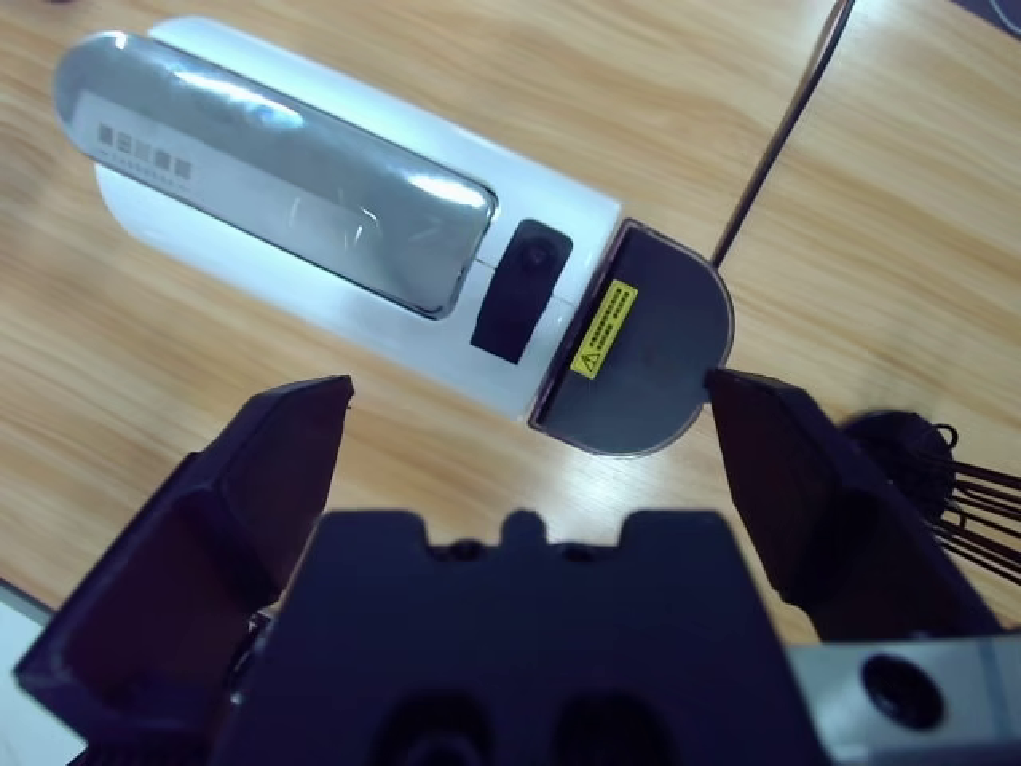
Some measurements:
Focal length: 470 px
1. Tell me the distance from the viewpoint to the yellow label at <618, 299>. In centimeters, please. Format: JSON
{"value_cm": 21.5}
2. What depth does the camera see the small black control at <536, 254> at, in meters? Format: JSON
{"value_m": 0.163}
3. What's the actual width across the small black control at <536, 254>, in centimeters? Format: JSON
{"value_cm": 2.0}
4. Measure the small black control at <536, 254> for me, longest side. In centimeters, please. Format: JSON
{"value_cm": 4.7}
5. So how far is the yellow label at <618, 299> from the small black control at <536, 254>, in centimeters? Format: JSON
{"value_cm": 6.5}
